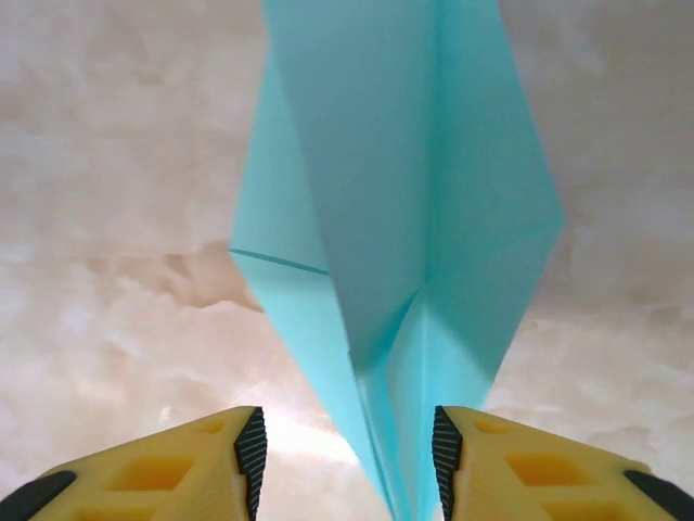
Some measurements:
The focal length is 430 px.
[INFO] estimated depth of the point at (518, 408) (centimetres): 14
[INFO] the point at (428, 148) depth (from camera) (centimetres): 14
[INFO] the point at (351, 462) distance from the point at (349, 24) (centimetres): 16
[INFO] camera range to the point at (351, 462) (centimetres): 16
